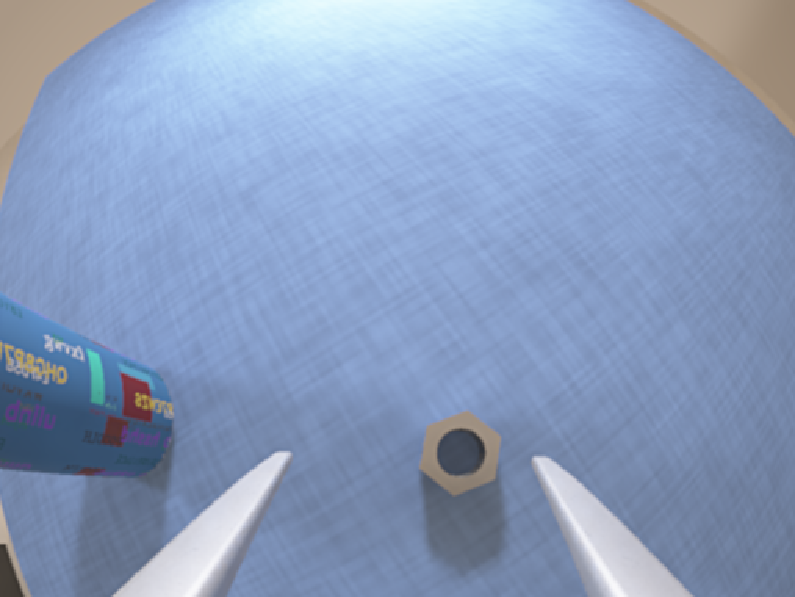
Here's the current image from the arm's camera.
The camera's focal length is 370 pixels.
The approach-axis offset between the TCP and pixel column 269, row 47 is 10 in.
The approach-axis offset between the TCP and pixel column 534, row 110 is 7 in.
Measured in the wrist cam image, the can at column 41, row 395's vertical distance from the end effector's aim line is 1 in up.
